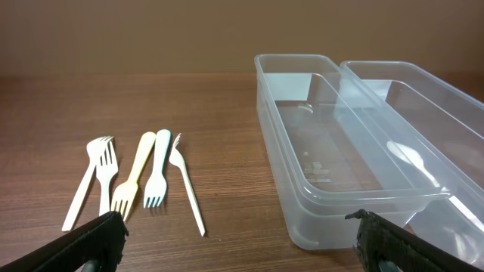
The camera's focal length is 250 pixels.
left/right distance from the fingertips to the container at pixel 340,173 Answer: right 5.4 in
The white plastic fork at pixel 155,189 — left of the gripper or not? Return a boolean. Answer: true
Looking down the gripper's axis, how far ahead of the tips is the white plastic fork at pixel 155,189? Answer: 6.7 in
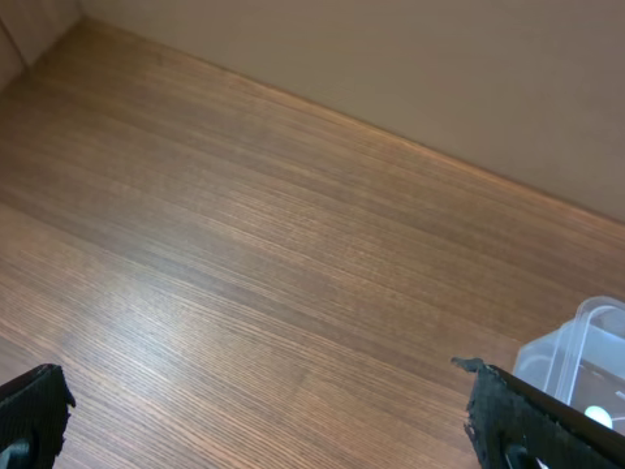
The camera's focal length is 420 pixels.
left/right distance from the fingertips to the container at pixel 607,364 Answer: right 11.2 in
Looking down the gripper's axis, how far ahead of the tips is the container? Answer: 7.9 in
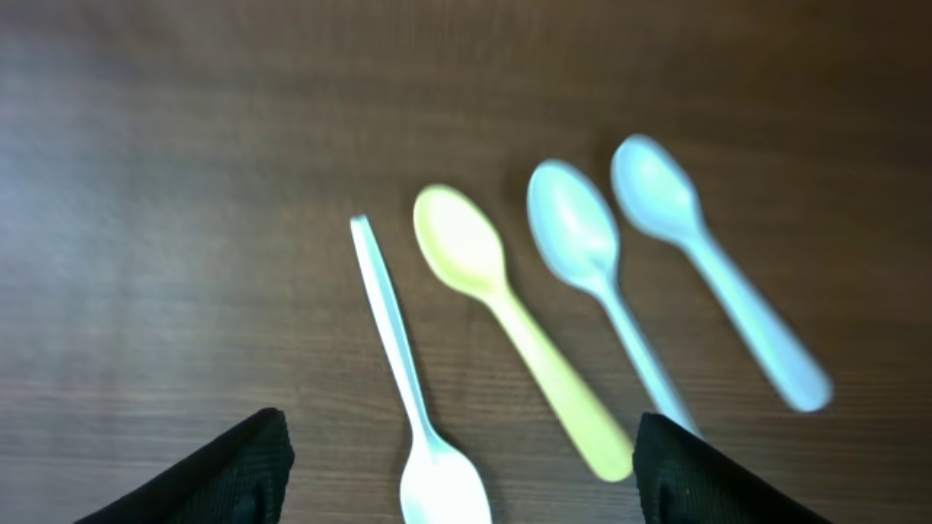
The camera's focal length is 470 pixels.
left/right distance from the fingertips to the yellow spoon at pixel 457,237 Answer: left 0.1 in
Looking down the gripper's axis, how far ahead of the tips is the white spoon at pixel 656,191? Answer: 5.9 in
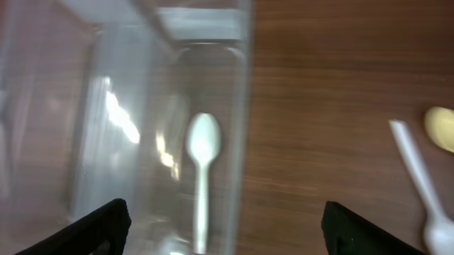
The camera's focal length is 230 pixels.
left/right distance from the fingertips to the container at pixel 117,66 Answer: left 6.2 in
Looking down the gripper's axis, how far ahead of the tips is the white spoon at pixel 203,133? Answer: 7.4 in
